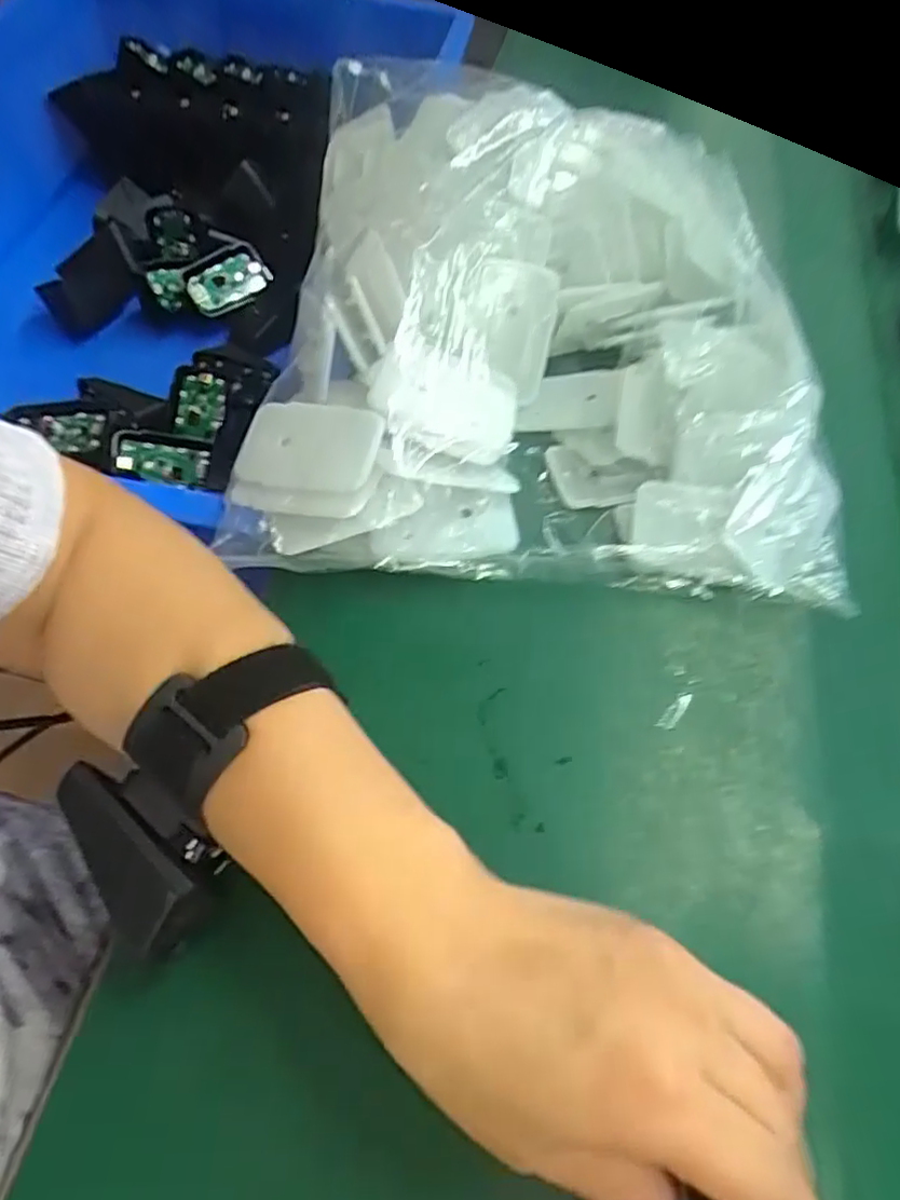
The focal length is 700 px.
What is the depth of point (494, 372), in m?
0.293
